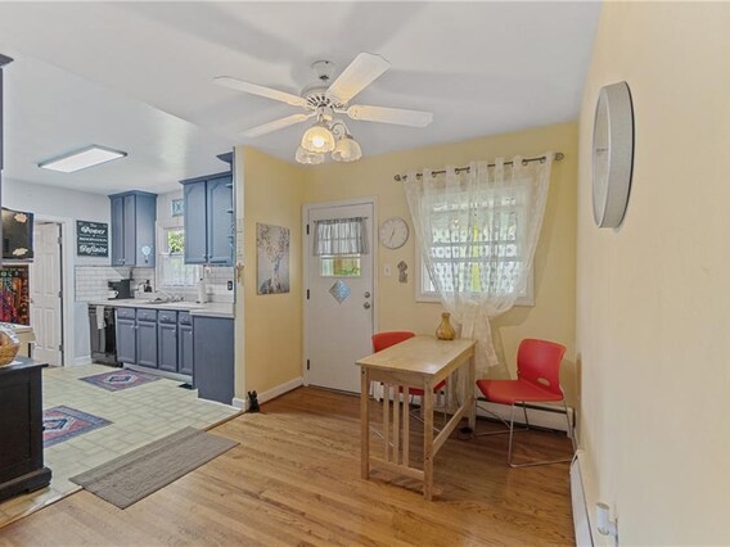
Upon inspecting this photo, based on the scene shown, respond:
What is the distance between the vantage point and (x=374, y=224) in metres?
3.81

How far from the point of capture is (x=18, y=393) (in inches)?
81.1

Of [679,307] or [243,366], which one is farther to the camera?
[243,366]

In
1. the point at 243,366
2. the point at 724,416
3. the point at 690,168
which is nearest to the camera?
the point at 724,416

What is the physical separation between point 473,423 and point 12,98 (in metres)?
4.06

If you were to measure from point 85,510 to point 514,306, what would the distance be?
3.21m

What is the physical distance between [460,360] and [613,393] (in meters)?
1.35

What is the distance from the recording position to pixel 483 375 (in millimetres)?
3322

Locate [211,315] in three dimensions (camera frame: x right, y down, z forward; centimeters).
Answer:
(-151, 41, 366)

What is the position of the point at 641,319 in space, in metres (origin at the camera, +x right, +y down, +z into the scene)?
(0.75, 0.12, 1.05)

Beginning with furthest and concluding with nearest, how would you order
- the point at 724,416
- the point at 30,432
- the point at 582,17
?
the point at 30,432, the point at 582,17, the point at 724,416

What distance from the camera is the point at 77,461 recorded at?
249 cm

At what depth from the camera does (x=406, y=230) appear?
12.0 ft

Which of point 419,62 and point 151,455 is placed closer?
point 419,62

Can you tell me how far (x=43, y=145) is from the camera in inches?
131

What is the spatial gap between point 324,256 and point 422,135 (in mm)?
1596

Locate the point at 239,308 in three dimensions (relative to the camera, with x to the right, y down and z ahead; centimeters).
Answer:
(-117, 33, 347)

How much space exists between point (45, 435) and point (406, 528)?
9.42 feet

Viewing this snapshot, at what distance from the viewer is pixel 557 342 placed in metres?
3.12

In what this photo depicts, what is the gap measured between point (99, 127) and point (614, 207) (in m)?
3.56

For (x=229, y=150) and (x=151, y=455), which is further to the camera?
(x=229, y=150)

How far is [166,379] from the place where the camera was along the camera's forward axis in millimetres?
4515

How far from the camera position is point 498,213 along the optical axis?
10.4 ft
